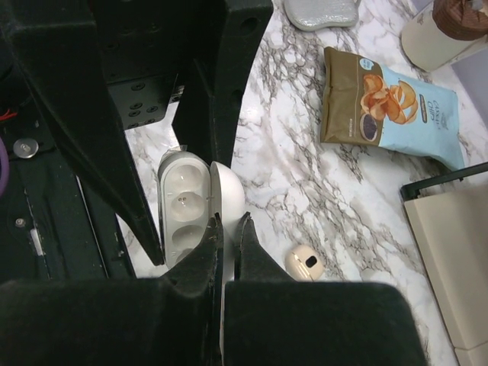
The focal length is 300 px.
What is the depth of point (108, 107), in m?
0.104
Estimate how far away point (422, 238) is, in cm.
47.5
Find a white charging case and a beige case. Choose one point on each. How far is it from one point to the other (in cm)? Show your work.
White charging case: at (195, 192), depth ≈ 14.5 cm
Beige case: at (447, 221), depth ≈ 48.5 cm
Gap in the image plane ≈ 35.9 cm
Depth gap = 48.5 - 14.5 = 34.0 cm
Total distance = √(gap in the image plane² + depth gap²) = √(35.9² + 34.0²) = 49.4 cm
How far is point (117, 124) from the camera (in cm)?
11.1
